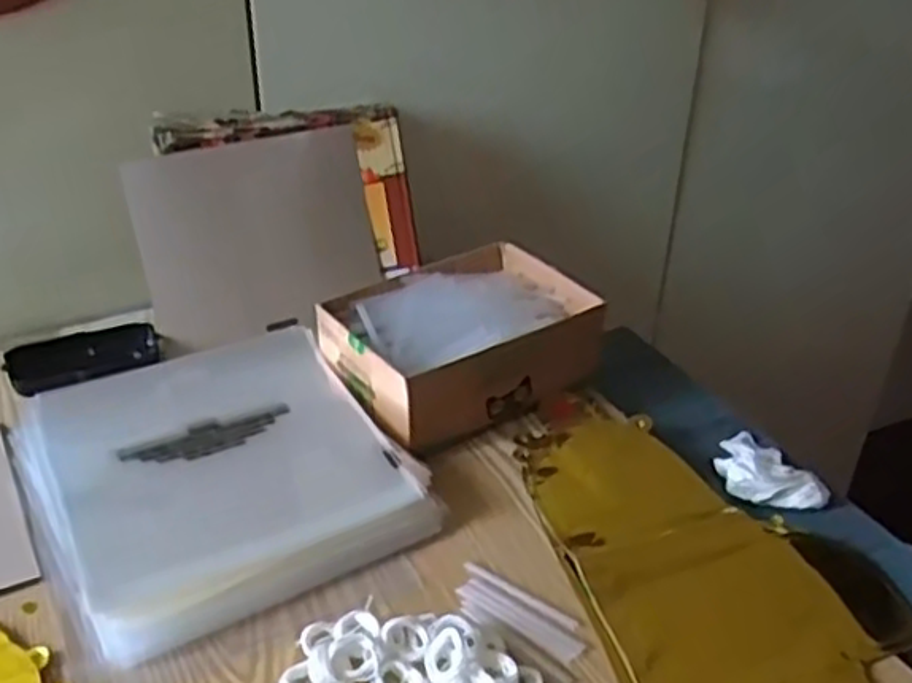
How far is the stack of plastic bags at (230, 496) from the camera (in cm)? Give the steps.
Edge pixels: (61, 563), (379, 428)
Real span ≈ 22.7 cm
Apparent span = √((379 − 61)² + (563 − 428)²) = 345 px
Focal length ≈ 940 px
Depth = focal length × real span ÷ apparent span = 940 × 22.7 ÷ 345 = 61.8 cm
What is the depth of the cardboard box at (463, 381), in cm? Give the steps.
Edge pixels: (348, 387), (601, 297)
Real span ≈ 20.2 cm
Apparent span = √((601 − 348)² + (387 − 297)²) = 269 px
Depth = focal length × real span ÷ apparent span = 940 × 20.2 ÷ 269 = 70.6 cm
